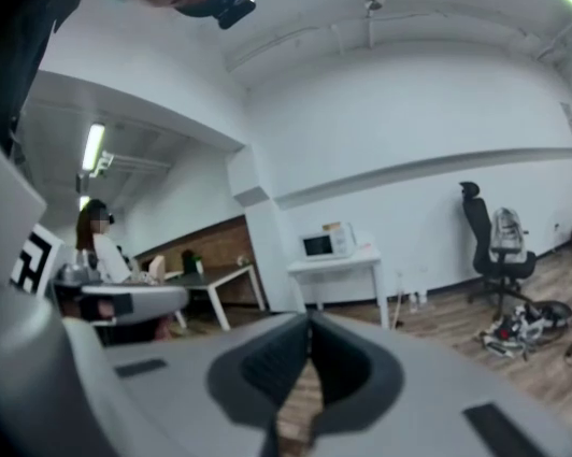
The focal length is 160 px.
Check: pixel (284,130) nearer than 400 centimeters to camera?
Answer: Yes
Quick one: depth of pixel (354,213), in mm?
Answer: 1620 millimeters
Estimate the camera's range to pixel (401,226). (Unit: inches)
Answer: 55.6 inches
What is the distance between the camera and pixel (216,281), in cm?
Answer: 173.6 centimeters
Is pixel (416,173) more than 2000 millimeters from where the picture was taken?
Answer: No
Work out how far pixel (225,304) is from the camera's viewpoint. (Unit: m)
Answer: 2.731 meters
